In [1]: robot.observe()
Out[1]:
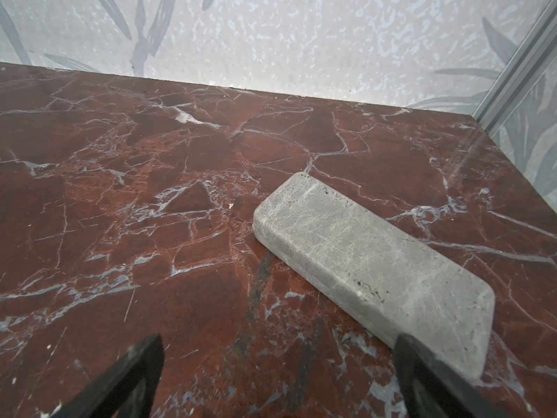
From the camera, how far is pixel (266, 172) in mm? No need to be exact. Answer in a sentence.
Its depth is about 261 millimetres.

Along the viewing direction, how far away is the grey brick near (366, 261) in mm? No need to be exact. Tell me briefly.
Close to 159 millimetres.

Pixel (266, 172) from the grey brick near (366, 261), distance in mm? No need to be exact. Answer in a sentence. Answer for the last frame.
It's about 144 millimetres.

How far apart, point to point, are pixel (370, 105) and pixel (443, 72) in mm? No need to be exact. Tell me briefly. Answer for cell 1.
125 millimetres or so.

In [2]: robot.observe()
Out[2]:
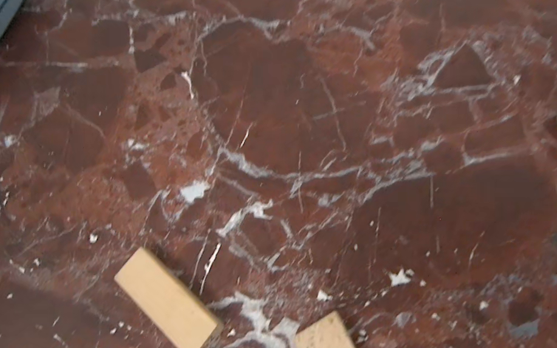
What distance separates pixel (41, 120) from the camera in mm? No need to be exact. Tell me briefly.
Somewhere near 370 millimetres.

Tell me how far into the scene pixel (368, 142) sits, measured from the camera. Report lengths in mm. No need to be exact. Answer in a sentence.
I'd estimate 295 millimetres.

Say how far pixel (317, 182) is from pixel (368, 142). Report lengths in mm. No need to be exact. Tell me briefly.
Around 47 millimetres.

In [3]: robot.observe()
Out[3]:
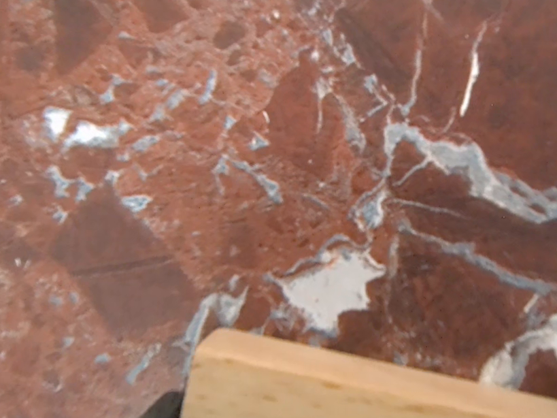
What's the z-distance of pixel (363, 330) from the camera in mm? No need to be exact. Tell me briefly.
About 101 millimetres.

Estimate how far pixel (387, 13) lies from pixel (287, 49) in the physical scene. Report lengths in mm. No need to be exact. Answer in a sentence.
My estimate is 24 millimetres.

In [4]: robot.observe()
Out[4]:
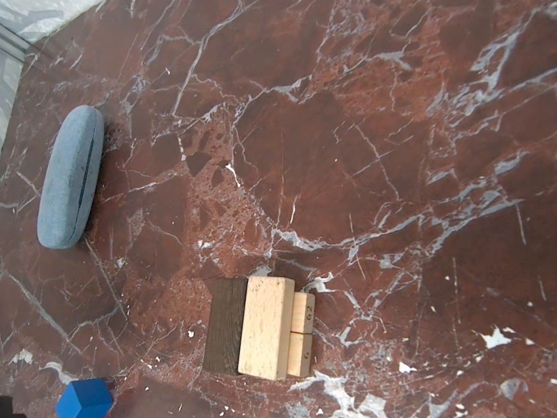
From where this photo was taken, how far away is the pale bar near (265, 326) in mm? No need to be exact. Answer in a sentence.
It's roughly 211 millimetres from the lens.

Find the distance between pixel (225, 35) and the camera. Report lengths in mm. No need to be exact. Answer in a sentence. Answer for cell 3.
The depth is 106 millimetres.

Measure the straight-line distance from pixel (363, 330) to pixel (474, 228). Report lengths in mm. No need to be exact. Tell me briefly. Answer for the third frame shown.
Estimated: 32 millimetres.

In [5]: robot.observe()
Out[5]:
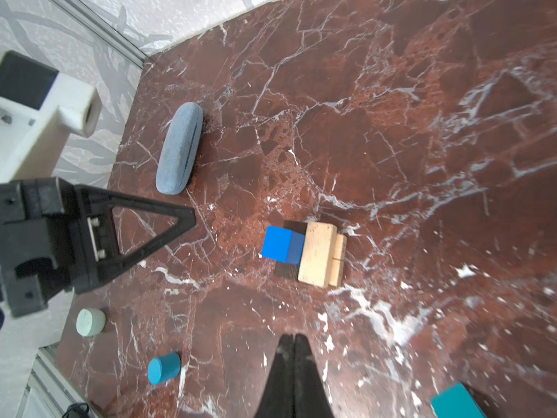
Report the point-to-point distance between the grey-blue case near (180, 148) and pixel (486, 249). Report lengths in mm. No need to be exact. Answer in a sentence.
I'd say 422 millimetres.

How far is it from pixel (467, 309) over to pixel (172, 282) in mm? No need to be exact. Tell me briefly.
Around 389 millimetres, point to point.

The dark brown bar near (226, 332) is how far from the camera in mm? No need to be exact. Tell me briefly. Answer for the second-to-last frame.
Around 225 millimetres.

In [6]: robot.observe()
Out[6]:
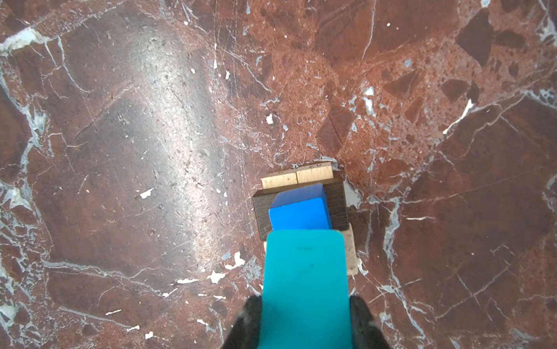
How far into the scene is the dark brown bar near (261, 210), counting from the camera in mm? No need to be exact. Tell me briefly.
Depth: 176 millimetres.

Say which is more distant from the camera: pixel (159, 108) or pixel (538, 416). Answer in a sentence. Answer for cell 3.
My answer is pixel (159, 108).

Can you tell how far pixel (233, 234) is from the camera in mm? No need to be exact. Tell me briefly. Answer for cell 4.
Roughly 284 millimetres.

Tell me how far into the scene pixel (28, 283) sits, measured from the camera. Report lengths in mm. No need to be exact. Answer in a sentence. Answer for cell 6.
Its depth is about 256 millimetres.

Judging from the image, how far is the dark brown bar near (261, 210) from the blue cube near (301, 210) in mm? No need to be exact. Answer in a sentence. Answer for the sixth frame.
That's roughly 44 millimetres.

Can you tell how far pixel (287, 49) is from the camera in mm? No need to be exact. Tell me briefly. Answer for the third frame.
103 millimetres, roughly.

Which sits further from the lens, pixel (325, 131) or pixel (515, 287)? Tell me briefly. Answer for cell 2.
Pixel (325, 131), by depth.

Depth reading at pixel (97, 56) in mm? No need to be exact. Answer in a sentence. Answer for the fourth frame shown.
Pixel (97, 56) sits about 494 millimetres away.

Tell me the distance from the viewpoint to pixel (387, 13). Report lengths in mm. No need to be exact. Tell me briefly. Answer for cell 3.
Roughly 98 millimetres.

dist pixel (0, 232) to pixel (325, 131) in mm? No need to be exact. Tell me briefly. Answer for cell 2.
Roughly 254 millimetres in a straight line.

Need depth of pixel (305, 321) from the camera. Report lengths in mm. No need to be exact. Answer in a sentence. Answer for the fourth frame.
It's 217 millimetres away.

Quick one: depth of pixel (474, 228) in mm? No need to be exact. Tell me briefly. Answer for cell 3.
Approximately 95 millimetres.

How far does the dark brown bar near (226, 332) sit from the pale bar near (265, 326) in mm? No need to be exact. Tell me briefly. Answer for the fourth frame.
roughly 33 millimetres

